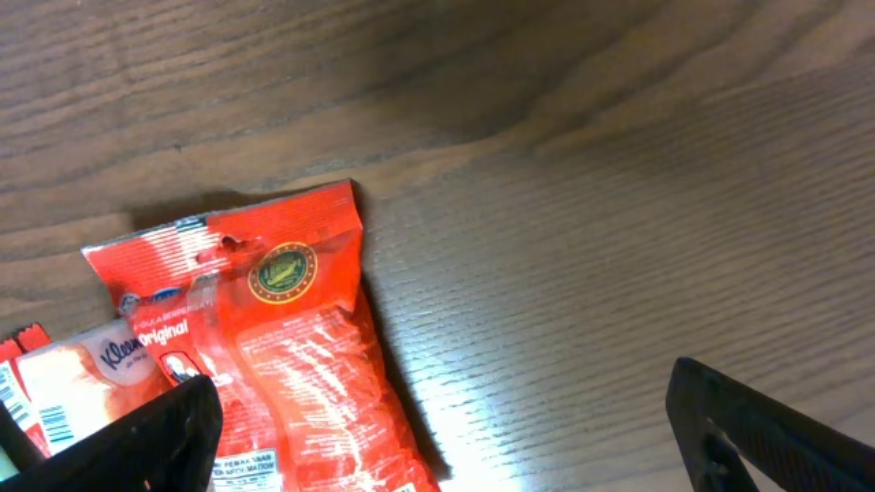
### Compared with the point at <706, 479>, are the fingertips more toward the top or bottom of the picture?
top

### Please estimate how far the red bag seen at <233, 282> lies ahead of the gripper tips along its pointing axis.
86 mm

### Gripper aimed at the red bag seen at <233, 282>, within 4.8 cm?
no

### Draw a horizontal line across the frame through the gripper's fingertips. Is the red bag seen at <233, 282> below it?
no

